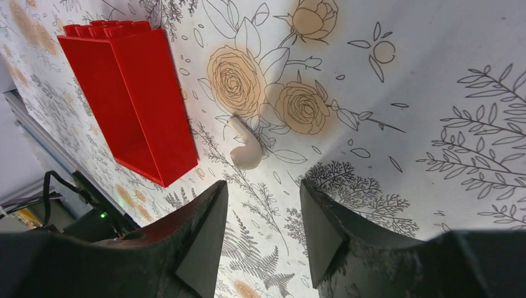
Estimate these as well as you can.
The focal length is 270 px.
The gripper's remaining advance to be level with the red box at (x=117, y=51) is 4 centimetres.
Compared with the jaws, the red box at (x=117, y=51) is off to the left.
